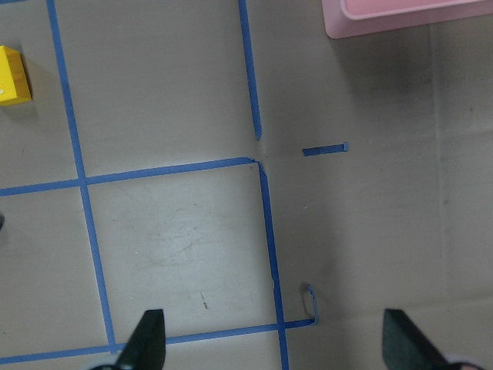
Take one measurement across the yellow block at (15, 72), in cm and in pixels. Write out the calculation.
True size ≈ 6.7 cm
Endpoints: (15, 51), (15, 103)
Apparent size = 103 - 51 = 52 px
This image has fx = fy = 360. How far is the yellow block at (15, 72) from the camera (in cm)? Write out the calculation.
Distance = focal length * true size / apparent size = 360 * 6.7 / 52 = 46.4 cm
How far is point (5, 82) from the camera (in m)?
0.43
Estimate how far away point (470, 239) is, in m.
0.49
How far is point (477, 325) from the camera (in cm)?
50.9
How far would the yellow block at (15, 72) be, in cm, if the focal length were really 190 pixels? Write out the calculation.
Distance = focal length * true size / apparent size = 190 * 6.7 / 52 = 24.5 cm
